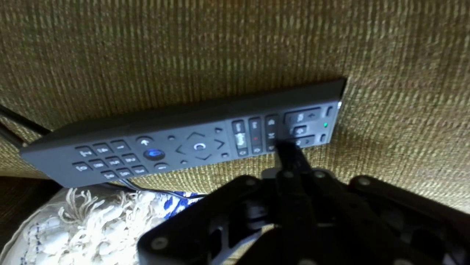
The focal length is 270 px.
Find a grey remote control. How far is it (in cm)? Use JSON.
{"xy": [187, 142], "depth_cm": 14.9}
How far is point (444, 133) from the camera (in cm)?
15.7
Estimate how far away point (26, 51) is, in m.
0.145
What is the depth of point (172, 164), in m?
0.162
